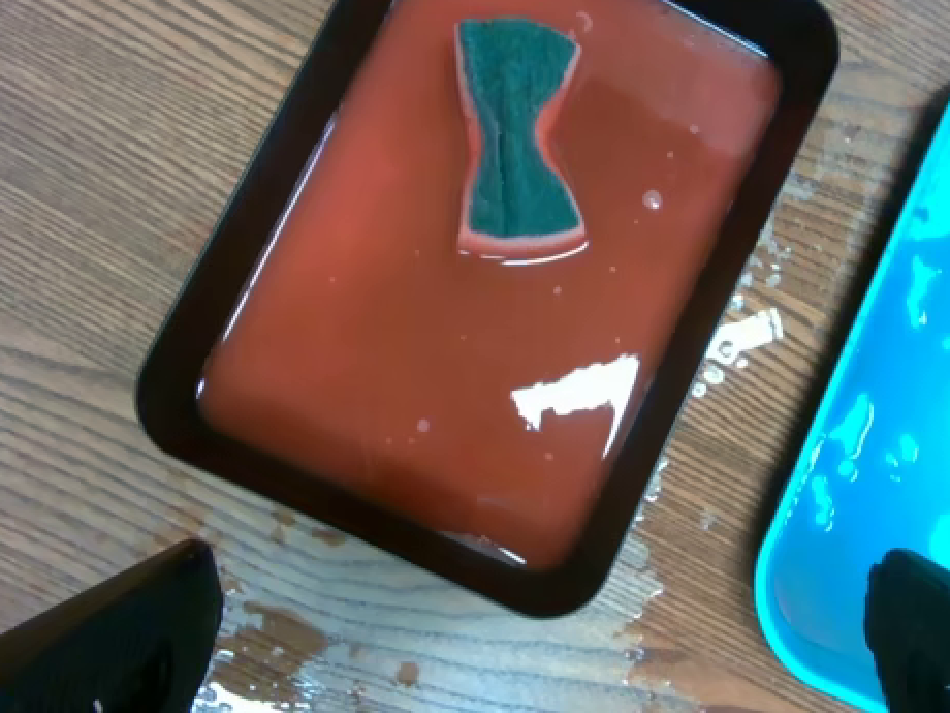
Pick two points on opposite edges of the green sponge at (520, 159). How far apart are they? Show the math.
Actual size ≈ 9.5 cm
Edges: (519, 19), (522, 259)
Size in pixels = √((522 − 519)² + (259 − 19)²) = 240 px
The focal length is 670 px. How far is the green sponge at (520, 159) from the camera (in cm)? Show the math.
Distance from the camera = focal length × actual size / size in pixels = 670 × 9.5 / 240 = 26.5 cm
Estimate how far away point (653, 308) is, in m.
0.294
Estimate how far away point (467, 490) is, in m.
0.282
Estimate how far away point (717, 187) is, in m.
0.299
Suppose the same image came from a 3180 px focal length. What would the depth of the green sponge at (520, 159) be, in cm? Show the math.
Distance from the camera = focal length × actual size / size in pixels = 3180 × 9.5 / 240 = 125.9 cm
